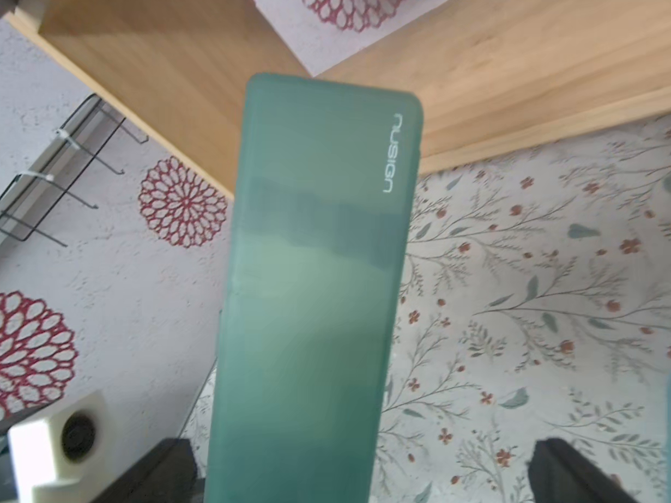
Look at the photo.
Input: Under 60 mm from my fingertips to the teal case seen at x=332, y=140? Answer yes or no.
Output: no
